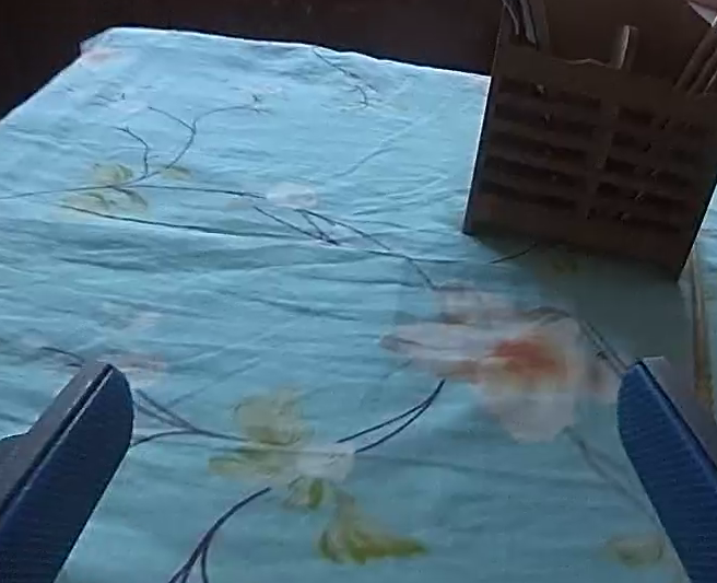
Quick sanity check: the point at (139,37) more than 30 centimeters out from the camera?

yes

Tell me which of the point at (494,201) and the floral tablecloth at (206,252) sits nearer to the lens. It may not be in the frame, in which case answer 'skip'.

the floral tablecloth at (206,252)

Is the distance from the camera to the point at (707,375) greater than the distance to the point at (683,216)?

no

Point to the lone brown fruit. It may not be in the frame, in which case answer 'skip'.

skip

